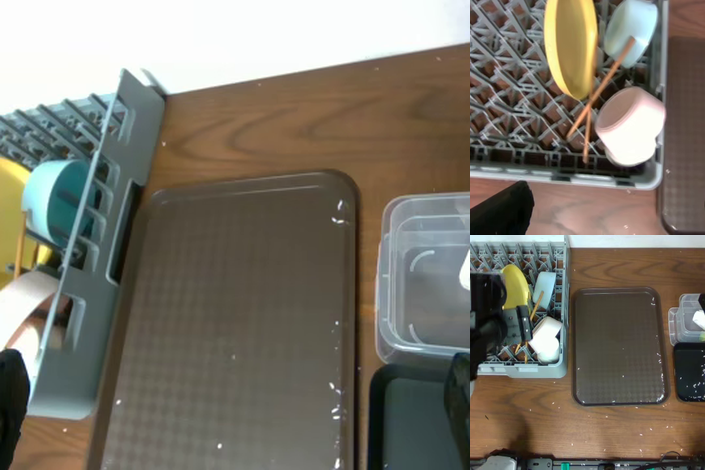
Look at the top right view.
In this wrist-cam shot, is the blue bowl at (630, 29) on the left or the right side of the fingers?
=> Right.
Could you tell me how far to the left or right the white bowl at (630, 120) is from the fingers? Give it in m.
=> Right by 0.020 m.
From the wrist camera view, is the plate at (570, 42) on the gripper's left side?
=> Yes.
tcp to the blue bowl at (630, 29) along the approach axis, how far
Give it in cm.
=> 28.4 cm.
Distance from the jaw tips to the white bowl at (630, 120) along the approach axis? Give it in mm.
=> 191 mm.
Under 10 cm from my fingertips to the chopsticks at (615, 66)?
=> No.
